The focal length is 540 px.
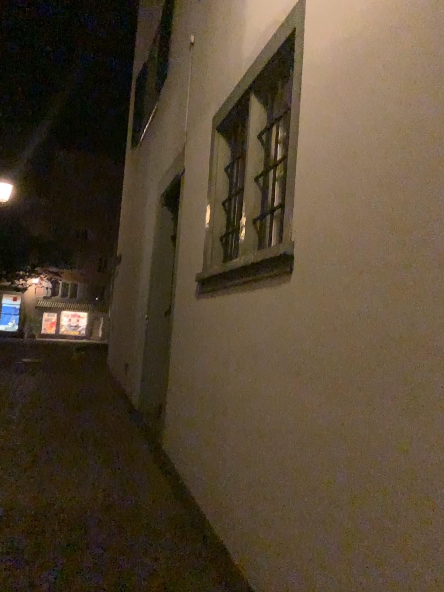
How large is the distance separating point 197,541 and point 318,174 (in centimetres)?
259

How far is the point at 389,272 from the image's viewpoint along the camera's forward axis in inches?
72.5

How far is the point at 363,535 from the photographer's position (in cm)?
183

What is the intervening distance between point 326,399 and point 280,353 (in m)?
0.53

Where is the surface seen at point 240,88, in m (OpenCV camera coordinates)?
(0.13, -1.43, 3.67)

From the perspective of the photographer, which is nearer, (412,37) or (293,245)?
(412,37)

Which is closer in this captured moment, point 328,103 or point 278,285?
point 328,103

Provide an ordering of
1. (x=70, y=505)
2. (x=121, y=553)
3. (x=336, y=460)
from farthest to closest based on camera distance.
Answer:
(x=70, y=505) → (x=121, y=553) → (x=336, y=460)

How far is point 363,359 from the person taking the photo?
195 centimetres

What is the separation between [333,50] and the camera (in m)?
2.40

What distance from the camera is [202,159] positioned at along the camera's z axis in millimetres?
4797

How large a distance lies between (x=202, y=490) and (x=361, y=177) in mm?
2577

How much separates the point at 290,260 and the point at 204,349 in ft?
5.32

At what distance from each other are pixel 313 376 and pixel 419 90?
3.90 ft

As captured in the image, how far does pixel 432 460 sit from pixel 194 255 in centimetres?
346

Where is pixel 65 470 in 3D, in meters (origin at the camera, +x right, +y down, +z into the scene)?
(-1.40, 1.56, 4.87)

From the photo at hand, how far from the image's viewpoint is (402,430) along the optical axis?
170 cm

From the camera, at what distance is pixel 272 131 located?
10.8 feet

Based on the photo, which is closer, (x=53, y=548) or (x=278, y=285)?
(x=278, y=285)

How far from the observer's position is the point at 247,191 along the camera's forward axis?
3.71m

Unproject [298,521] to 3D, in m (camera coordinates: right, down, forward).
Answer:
(0.32, 0.95, 2.31)

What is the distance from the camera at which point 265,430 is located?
277cm

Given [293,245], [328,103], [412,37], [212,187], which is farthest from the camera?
[212,187]
